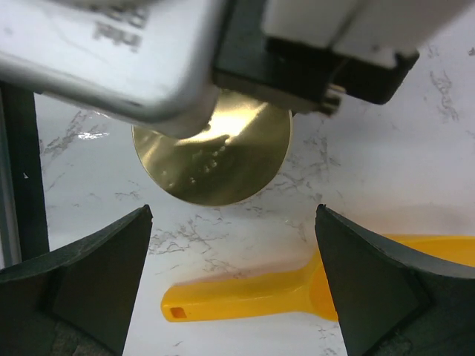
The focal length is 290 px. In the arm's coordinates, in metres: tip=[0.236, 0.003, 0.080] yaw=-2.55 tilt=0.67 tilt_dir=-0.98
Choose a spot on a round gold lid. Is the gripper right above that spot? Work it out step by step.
Round gold lid: pixel (218, 167)
Spot straight below the gripper: (233, 187)
Gap right in the picture ≈ -0.007 m
Gap up in the picture ≈ 0.025 m
Picture right, in the arm's axes = (cos(yaw), sin(yaw)) = (cos(-2.55), sin(-2.55)) = (-0.830, -0.558)
Picture up, in the arm's axes = (-sin(yaw), cos(yaw)) = (0.558, -0.830)
Move = gap right × picture right + gap up × picture up = -0.007 × (-0.830, -0.558) + 0.025 × (0.558, -0.830) = (0.020, -0.017) m
New position = tip + move = (0.236, 0.003) + (0.020, -0.017) = (0.256, -0.014) m
Distance to move = √(0.020² + (-0.017)²) = 0.026 m
Lined up (within 0.02 m)? 0.026 ≥ 0.02, so no
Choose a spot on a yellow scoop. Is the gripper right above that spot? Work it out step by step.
Yellow scoop: pixel (300, 289)
Spot straight below the gripper: (233, 187)
Gap right in the picture ≈ 0.044 m
Gap up in the picture ≈ -0.061 m
Picture right, in the arm's axes = (cos(yaw), sin(yaw)) = (cos(-2.55), sin(-2.55)) = (-0.830, -0.558)
Picture up, in the arm's axes = (-sin(yaw), cos(yaw)) = (0.558, -0.830)
Move = gap right × picture right + gap up × picture up = 0.044 × (-0.830, -0.558) + (-0.061) × (0.558, -0.830) = (-0.071, 0.026) m
New position = tip + move = (0.236, 0.003) + (-0.071, 0.026) = (0.165, 0.029) m
Distance to move = √((-0.071)² + 0.026²) = 0.076 m
Lined up (within 0.02 m)? 0.076 ≥ 0.02, so no
